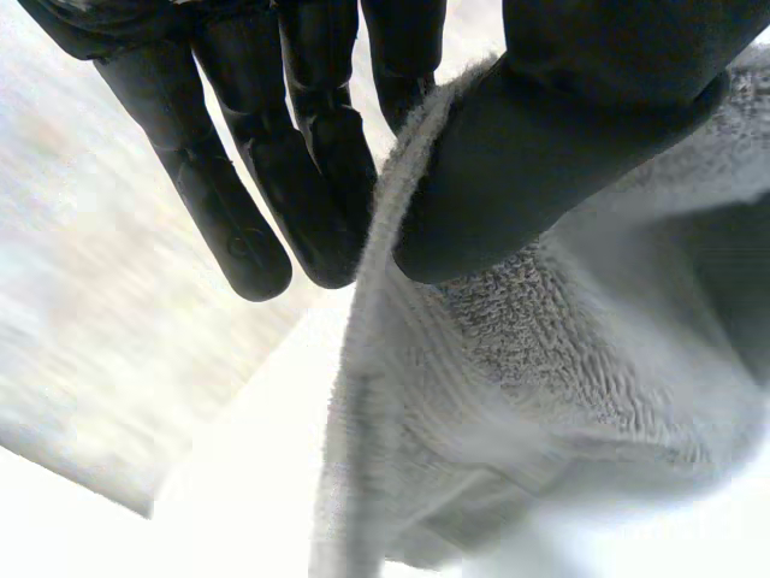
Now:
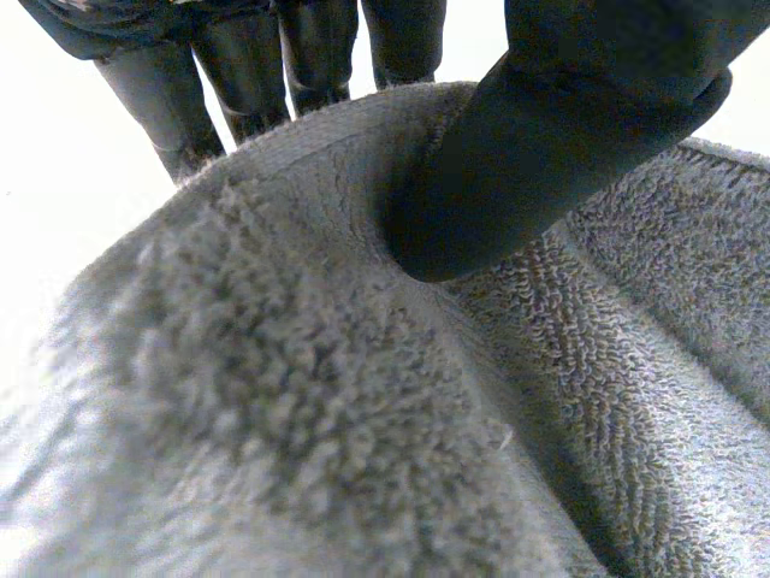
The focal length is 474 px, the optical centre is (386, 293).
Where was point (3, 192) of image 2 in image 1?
out of view
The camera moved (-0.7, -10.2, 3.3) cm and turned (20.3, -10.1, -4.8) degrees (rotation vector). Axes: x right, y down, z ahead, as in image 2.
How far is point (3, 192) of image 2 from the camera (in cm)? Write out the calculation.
In image 1: out of view, so can't triangulate
Estimated depth ≈ 57.9 cm
